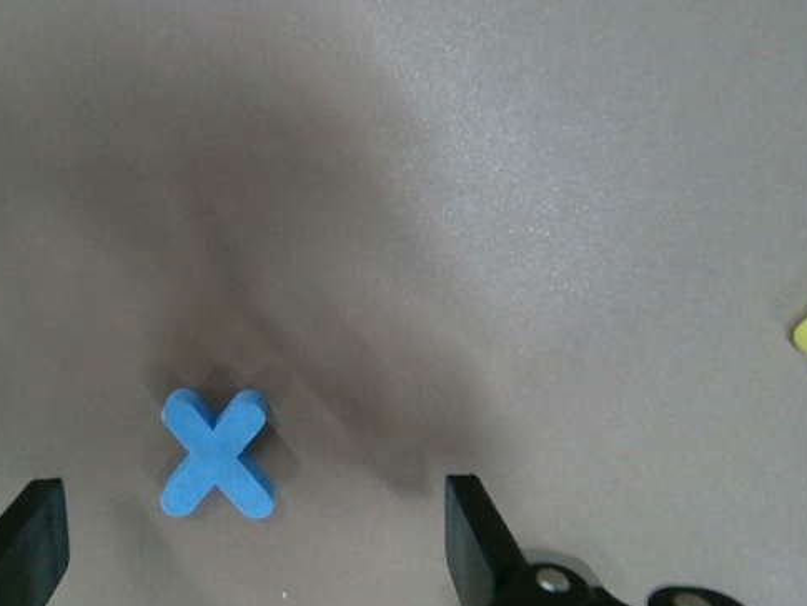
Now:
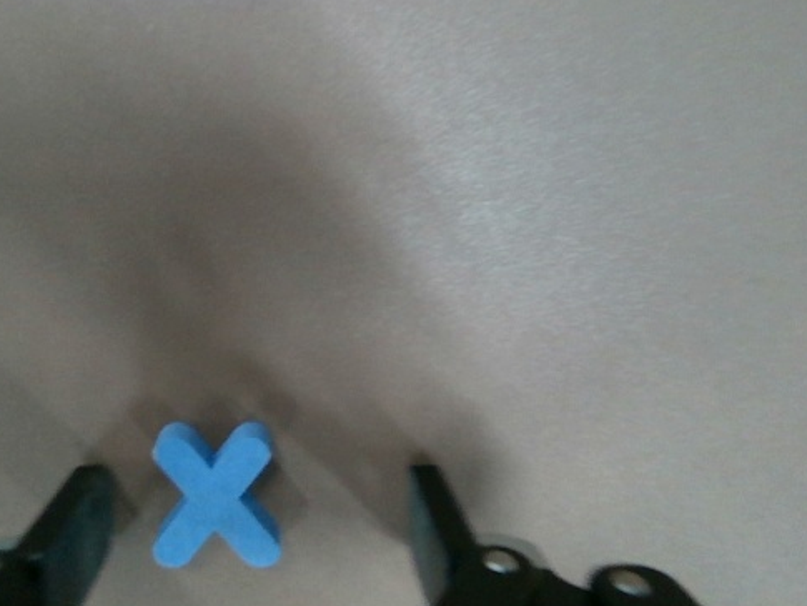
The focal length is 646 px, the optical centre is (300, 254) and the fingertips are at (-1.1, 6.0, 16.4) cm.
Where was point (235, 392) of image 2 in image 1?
[237, 361]
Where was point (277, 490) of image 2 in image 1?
[273, 451]
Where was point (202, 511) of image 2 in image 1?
[204, 468]
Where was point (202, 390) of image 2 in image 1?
[206, 359]
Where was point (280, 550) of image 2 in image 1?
[274, 504]
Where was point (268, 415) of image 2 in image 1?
[267, 383]
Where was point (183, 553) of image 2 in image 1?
[187, 504]
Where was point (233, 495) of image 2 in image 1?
[232, 454]
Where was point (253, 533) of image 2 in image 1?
[250, 488]
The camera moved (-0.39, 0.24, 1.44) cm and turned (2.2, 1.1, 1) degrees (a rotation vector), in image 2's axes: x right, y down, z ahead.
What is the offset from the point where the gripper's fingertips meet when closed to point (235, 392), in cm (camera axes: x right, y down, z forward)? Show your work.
Match in image 1: (237, 361)
Lens distortion: small
Without the rotation = (237, 361) rotated by (-2.2, -1.1, -1) degrees = (226, 388)
Disparity in x = 226 - 235 = -9 px, too small to triangulate
Estimated depth ≈ 14.7 cm
Right of the camera = (x - centre x) * depth / focal length = (235 - 300) * 14.7 / 646 = -1.5 cm
Down from the camera = (y - centre y) * depth / focal length = (392 - 254) * 14.7 / 646 = 3.1 cm
From the fingertips = (right, down, depth) - fingertips = (-1.5, 3.1, 14.7) - (-1.1, 6.0, 16.4) = (-0.4, -2.9, -1.7) cm
Between the fingers? no
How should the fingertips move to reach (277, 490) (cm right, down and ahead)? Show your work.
Match in image 1: (273, 451)
Lens distortion: small
Without the rotation = (273, 451) rotated by (-2.2, -1.1, -1) degrees = (264, 479)
Disparity in x = 264 - 277 = -13 px
Pixels from centre = 264 - 300 = -36 px
Depth = (focal length * move right - pixels from centre * move ahead) / disparity = (646 * (-0.39) - (-36) * 1.44) / (-13) = (-251.94 - (-51.84)) / (-13) = -200.1 / (-13) = 15.4 cm
Right of the camera = (x - centre x) * depth / focal length = (277 - 300) * 15.4 / 646 = -0.5 cm
Down from the camera = (y - centre y) * depth / focal length = (490 - 254) * 15.4 / 646 = 5.6 cm
From the fingertips = (right, down, depth) - fingertips = (-0.5, 5.6, 15.4) - (-1.1, 6.0, 16.4) = (0.6, -0.4, -1.0) cm
Between the fingers? yes
